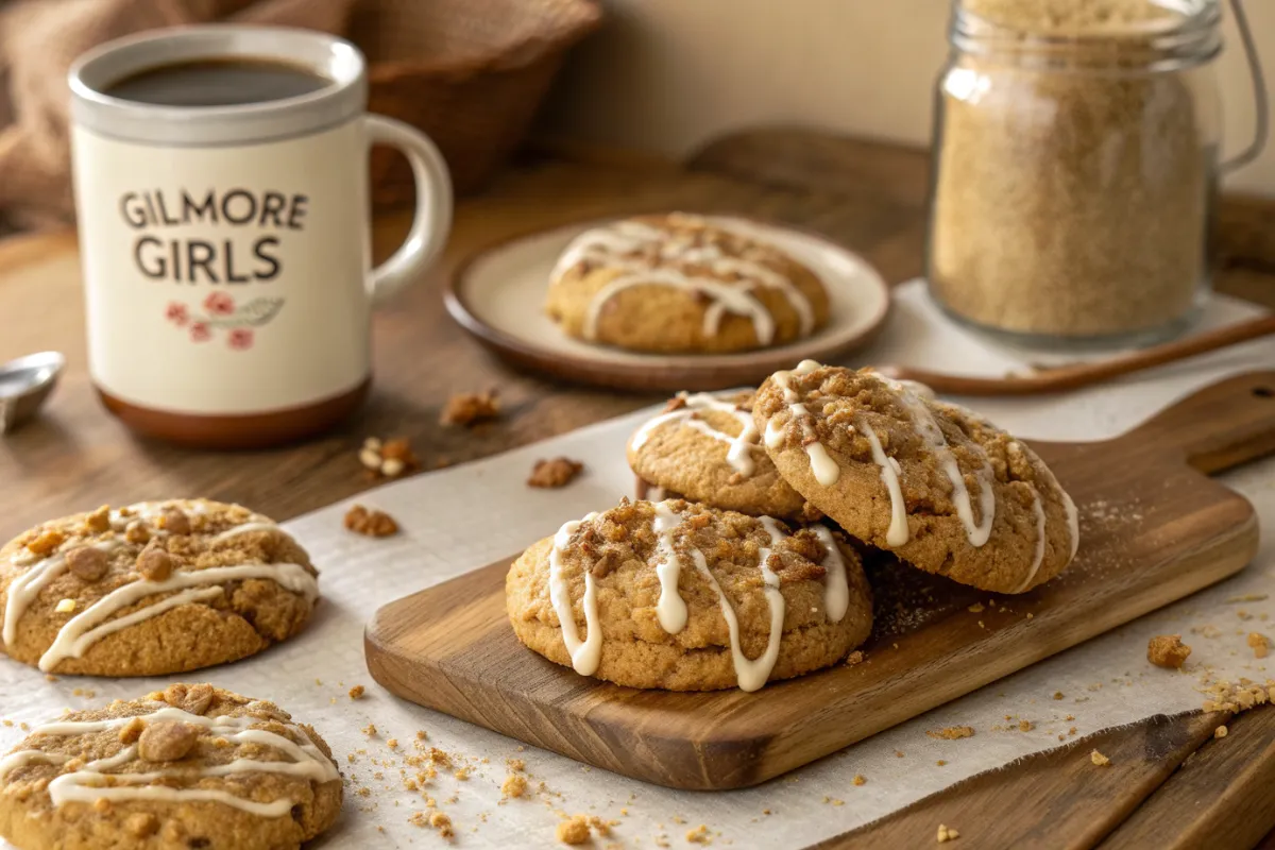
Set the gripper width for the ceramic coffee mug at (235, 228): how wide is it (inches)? approx. 4.0 in
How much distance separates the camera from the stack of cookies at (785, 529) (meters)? approx. 0.567 m
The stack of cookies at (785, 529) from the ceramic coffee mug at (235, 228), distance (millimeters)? approx. 182 mm
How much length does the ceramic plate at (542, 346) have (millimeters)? approx. 138 mm
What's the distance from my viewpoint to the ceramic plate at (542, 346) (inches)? approx. 29.3 in
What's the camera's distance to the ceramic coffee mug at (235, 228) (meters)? approx. 0.648 m
